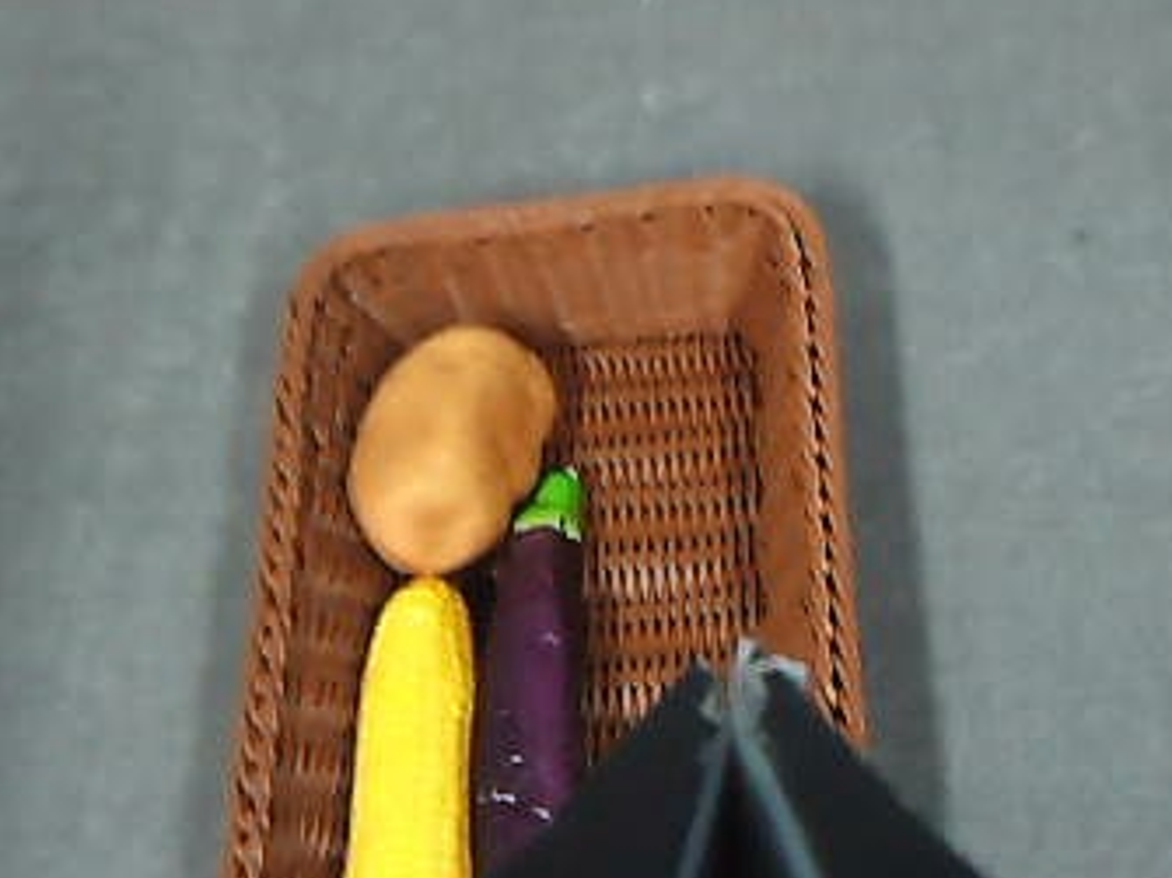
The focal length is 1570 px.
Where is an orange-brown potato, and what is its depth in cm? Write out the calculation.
Pixel: (453, 445)
Opposite edges: (391, 563), (505, 335)
Size in the image = √((505 - 391)² + (563 - 335)²) = 255 px
True size ≈ 8.8 cm
Distance from the camera = focal length · true size / size in the image = 1570 · 8.8 / 255 = 54.2 cm
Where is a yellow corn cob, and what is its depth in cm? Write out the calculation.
Pixel: (411, 774)
Opposite edges: (353, 775), (468, 778)
Size in the image = √((468 - 353)² + (778 - 775)²) = 115 px
True size ≈ 3.6 cm
Distance from the camera = focal length · true size / size in the image = 1570 · 3.6 / 115 = 49.1 cm
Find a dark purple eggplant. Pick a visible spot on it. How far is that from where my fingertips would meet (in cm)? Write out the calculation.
Where the fingertips would meet: at (747, 701), depth ≈ 13.4 cm
Dark purple eggplant: at (530, 676), depth ≈ 50.4 cm
Ahead = object depth - fingertip depth = 50.4 - 13.4 = 37.0 cm
Right of the fingertips ≈ -7.0 cm
Down from the fingertips ≈ 6.4 cm
Distance = √(ahead² + right² + down²) = √(37.0² + (-7.0)² + 6.4²) = 38.2 cm
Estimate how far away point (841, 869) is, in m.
0.09
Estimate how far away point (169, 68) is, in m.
0.71
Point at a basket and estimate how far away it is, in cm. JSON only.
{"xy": [666, 491], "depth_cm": 57.2}
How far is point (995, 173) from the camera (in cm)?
63.2
